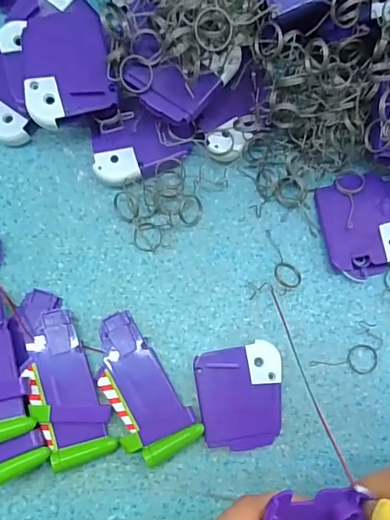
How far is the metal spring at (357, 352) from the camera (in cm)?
28.7
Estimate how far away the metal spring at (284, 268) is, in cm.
29.3
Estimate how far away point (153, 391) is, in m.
0.27
